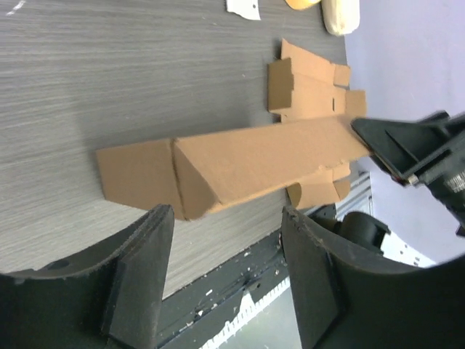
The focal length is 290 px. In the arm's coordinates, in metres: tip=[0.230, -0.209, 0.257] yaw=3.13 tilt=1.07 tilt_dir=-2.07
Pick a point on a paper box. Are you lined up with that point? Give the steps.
Paper box: at (204, 174)
Spot straight below the gripper: (91, 192)
Error right in the picture ≈ 0.015 m
Error up in the picture ≈ 0.019 m
Picture right, in the arm's axes = (cos(yaw), sin(yaw)) = (cos(3.13), sin(3.13)) = (-1.000, 0.012)
Picture up, in the arm's axes = (-sin(yaw), cos(yaw)) = (-0.012, -1.000)
Move = error right × picture right + error up × picture up = 0.015 × (-1.000, 0.012) + 0.019 × (-0.012, -1.000) = (-0.015, -0.019) m
Target = tip + move = (0.230, -0.209) + (-0.015, -0.019) = (0.215, -0.228) m
Distance to move = √((-0.015)² + (-0.019)²) = 0.024 m
Lined up (within 0.02 m)? 0.024 ≥ 0.02, so no
